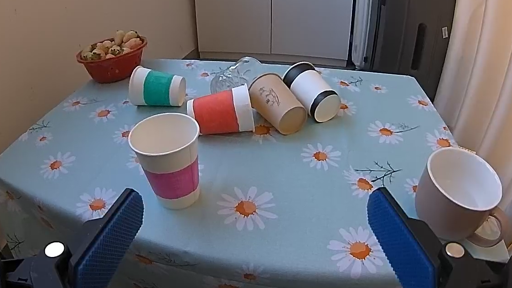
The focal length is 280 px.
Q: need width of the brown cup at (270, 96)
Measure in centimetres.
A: 5.7 centimetres.
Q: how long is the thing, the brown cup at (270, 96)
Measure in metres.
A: 0.105 metres.
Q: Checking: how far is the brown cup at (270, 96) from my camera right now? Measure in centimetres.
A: 41.5 centimetres.
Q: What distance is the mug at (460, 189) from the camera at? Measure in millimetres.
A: 260 millimetres.
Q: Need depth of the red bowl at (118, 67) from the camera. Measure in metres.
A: 0.577 metres.
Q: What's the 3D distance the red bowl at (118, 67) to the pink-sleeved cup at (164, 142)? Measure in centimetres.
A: 38.1 centimetres.
